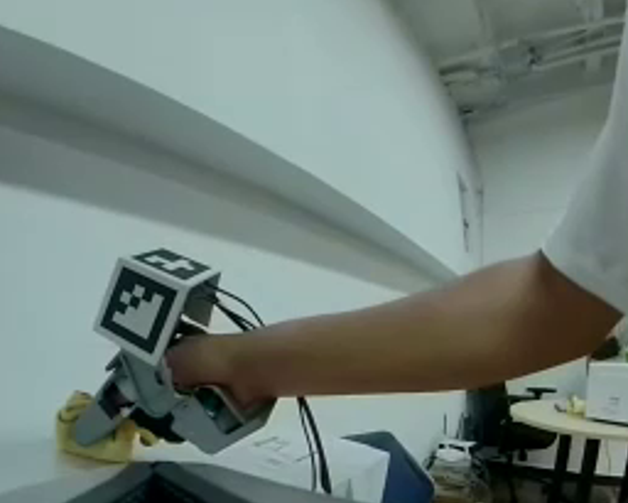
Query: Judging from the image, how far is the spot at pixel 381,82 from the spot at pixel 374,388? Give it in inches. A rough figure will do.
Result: 63 inches
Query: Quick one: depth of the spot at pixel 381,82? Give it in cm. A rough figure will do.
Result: 163 centimetres
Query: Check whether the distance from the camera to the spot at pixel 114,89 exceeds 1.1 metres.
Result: No
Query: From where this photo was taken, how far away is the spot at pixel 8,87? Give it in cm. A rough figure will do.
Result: 42 centimetres
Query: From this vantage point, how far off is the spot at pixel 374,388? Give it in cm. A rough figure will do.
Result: 28 centimetres
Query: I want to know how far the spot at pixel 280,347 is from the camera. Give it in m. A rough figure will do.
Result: 0.28 metres
